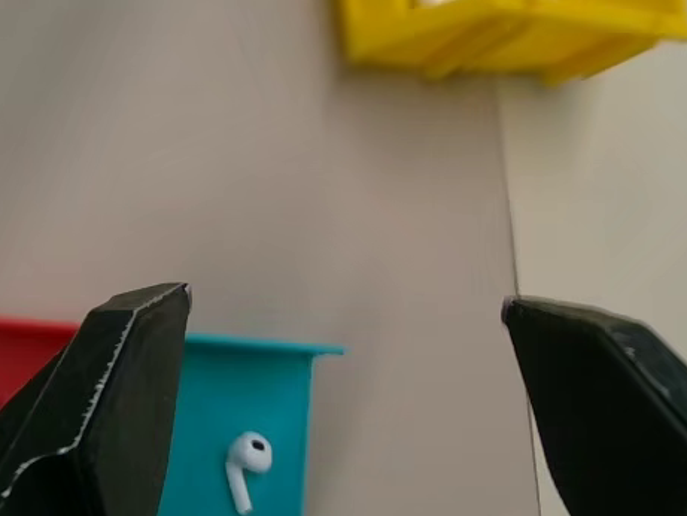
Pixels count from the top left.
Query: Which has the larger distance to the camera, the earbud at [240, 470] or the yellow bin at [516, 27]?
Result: The yellow bin.
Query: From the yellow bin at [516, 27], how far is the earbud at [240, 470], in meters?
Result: 0.221 meters.
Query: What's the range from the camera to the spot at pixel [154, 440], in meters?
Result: 0.076 meters.
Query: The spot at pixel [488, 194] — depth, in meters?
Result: 0.329 meters.
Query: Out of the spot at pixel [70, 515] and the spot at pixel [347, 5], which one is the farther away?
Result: The spot at pixel [347, 5].
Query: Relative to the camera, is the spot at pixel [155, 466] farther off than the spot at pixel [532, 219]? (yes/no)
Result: No.
